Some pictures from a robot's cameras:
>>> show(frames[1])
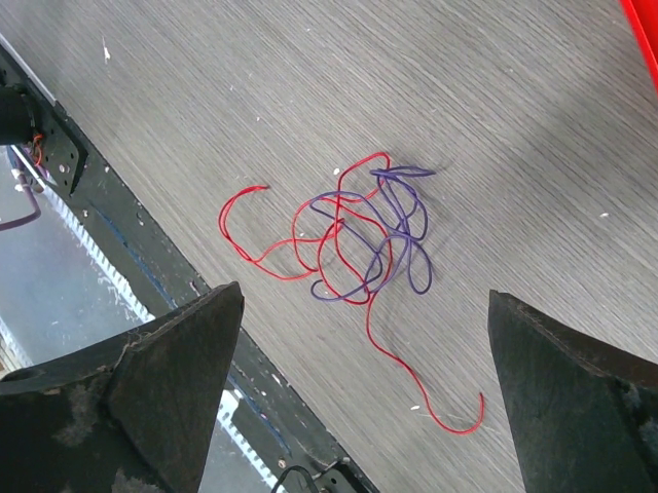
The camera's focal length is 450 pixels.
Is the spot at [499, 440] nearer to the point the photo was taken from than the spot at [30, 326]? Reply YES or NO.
YES.

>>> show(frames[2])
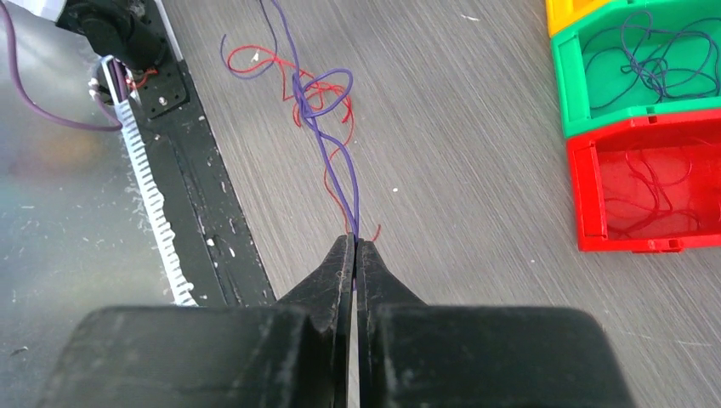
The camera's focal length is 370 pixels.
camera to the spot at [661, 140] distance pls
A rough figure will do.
372 millimetres.

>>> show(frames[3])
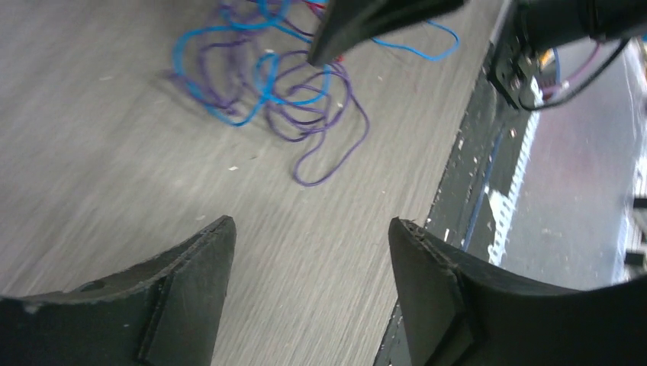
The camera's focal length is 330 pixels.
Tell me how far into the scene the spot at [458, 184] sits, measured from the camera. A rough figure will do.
324 millimetres.

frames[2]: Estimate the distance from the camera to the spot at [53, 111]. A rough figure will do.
569 millimetres.

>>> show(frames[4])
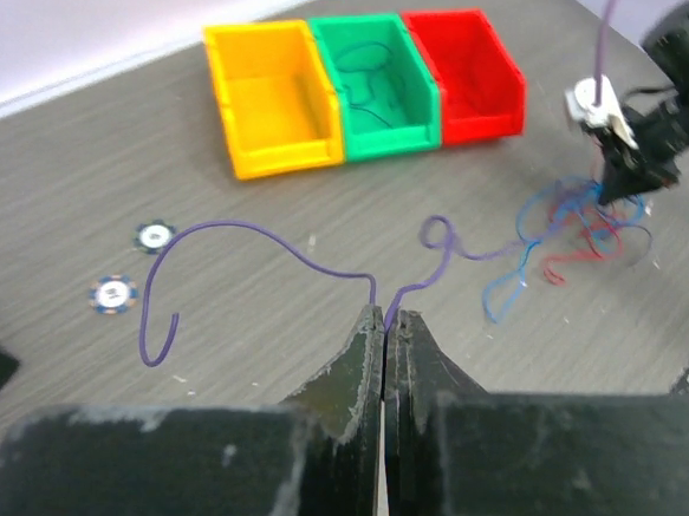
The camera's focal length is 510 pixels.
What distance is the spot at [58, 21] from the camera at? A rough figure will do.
599 millimetres.

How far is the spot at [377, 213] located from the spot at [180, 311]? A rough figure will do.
235 millimetres.

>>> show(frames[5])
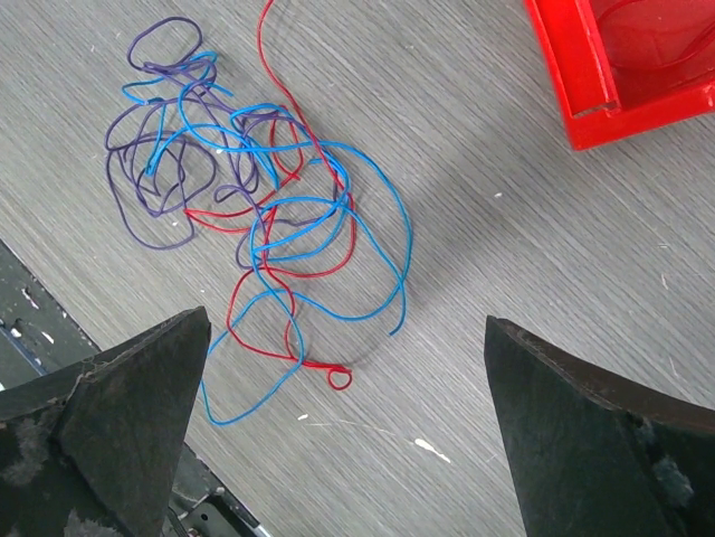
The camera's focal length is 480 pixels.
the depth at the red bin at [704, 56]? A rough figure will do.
225 millimetres.

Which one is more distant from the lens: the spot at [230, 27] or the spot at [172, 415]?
The spot at [230, 27].

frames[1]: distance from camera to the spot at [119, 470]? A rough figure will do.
83 millimetres.

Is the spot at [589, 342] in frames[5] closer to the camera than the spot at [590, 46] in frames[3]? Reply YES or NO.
YES.

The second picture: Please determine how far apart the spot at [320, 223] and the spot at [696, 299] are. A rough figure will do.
407 millimetres.

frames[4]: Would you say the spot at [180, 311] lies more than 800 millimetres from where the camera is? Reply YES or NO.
NO.

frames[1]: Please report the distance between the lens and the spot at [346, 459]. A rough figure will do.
393 millimetres.

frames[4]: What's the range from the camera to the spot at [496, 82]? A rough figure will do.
656 millimetres.

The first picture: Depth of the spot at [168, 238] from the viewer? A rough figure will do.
460 millimetres.

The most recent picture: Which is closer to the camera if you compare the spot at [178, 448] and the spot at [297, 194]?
The spot at [178, 448].

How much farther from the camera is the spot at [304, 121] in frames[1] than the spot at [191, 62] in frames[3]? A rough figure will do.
136 millimetres.

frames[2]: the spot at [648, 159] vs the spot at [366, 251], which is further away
The spot at [648, 159].

